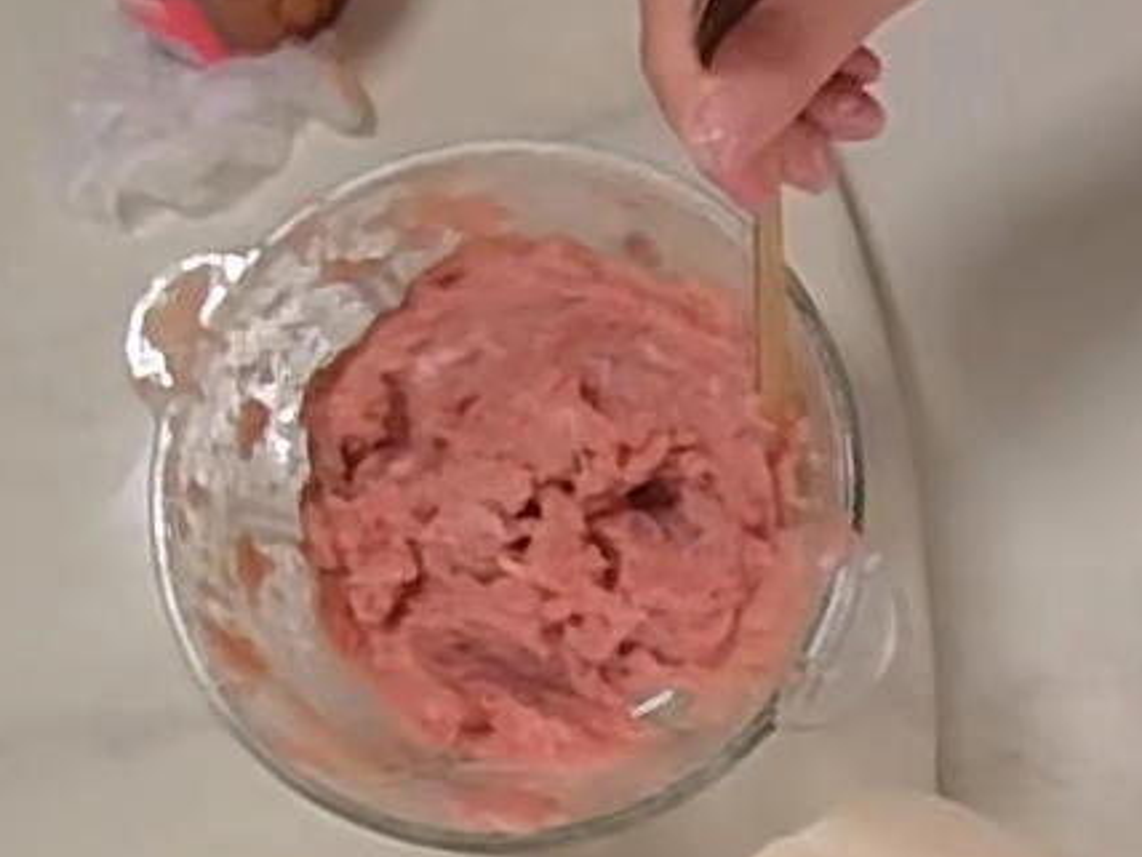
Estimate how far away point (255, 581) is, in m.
0.407
